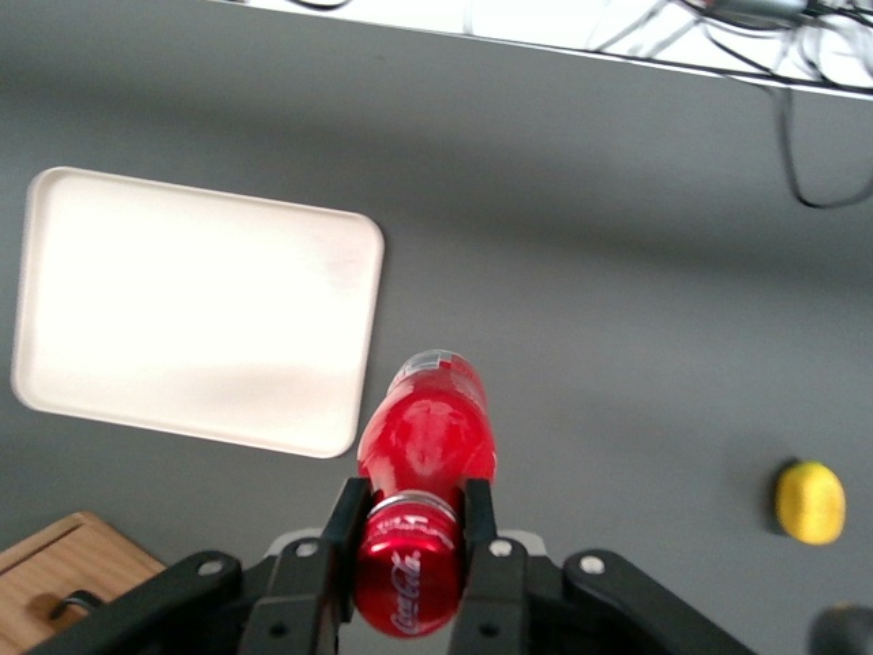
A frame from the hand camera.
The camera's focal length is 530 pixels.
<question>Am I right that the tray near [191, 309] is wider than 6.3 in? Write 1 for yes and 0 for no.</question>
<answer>1</answer>
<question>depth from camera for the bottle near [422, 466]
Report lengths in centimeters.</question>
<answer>15.0 cm</answer>
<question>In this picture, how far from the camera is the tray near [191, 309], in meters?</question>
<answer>0.568 m</answer>
